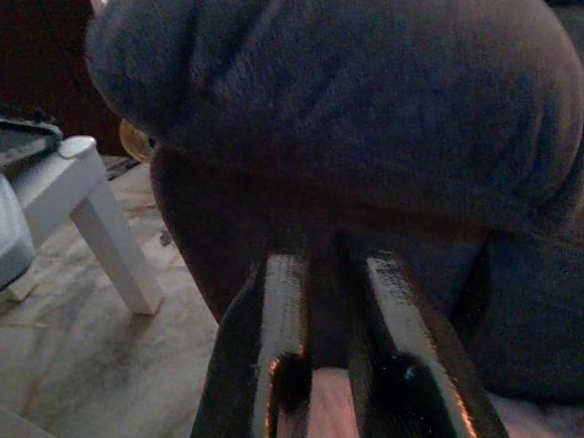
Is pixel 134,362 less than 13 inches away from where the picture was taken? Reply YES or NO.
Answer:
NO
What distance is the small white table at 83,192 from the camera at in inches? Number only.
Answer:
19.1
Distance, the small white table at 83,192 to pixel 132,179 in inches? Number only.
Answer:
20.7
what is distance of pixel 518,324 to the camera
In inches, please. Number only.
Answer:
9.7
Tell me how far into the scene pixel 57,361 sits, measured from the camera. In inches, please. Number only.
Answer:
25.1
